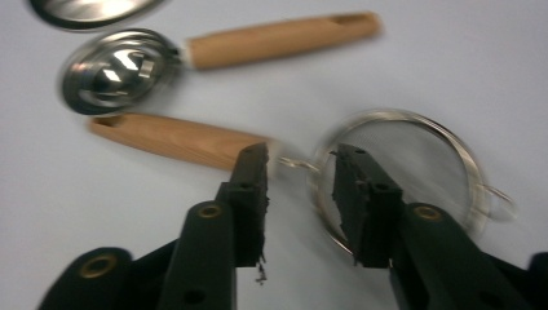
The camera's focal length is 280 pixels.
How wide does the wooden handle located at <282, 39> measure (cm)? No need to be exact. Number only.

2

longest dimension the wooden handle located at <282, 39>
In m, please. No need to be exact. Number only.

0.12

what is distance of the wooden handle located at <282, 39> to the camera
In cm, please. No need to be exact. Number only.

17

